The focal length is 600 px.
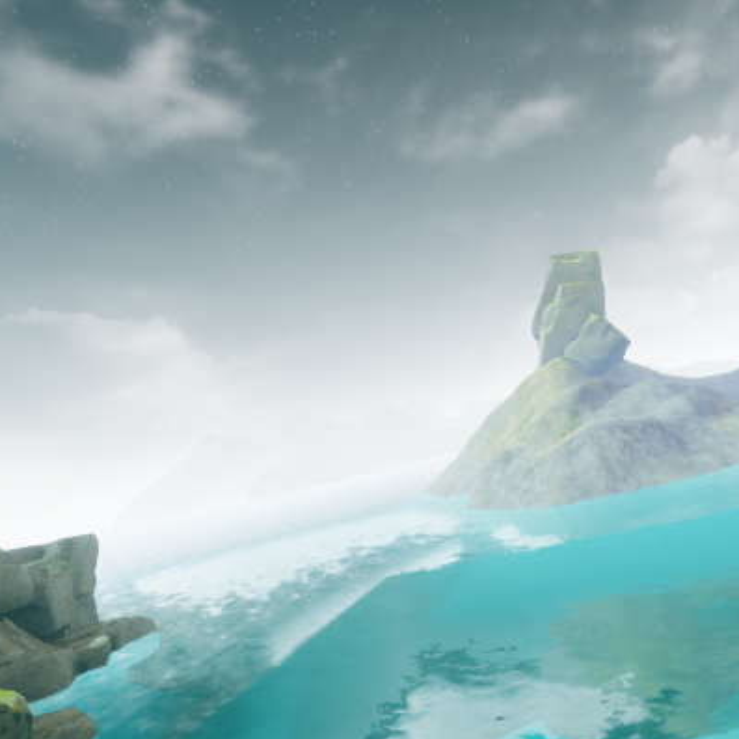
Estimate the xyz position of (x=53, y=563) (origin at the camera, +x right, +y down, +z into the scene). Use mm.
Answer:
(-15219, 9652, 32306)

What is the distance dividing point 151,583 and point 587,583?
6713 centimetres

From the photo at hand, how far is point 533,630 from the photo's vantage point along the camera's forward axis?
30.2 m

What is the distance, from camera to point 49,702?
2371 centimetres

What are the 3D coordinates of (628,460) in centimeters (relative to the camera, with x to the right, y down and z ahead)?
(1776, 628, 3821)

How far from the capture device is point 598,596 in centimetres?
3036

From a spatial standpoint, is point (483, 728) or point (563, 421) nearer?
point (483, 728)

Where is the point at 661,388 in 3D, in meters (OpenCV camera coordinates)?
(24.61, 1.65, 46.56)

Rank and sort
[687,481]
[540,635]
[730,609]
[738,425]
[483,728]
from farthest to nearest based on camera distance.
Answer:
1. [738,425]
2. [687,481]
3. [540,635]
4. [483,728]
5. [730,609]

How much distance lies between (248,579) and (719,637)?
188ft

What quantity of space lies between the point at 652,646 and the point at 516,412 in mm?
42892

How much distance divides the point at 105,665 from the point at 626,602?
23998 mm

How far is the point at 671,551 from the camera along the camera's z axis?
29456mm

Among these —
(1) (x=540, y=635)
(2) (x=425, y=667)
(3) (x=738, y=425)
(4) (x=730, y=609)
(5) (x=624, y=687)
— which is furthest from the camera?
(3) (x=738, y=425)

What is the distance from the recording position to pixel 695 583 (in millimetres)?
27442

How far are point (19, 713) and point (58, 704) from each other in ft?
43.9

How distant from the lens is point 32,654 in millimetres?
24120

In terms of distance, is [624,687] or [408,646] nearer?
[624,687]

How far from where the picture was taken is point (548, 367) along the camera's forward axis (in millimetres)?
66864

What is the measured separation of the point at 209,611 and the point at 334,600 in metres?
19.3

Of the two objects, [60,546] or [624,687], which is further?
[60,546]

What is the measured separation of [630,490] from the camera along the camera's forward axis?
36.5 meters

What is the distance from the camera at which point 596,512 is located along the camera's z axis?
36133 mm
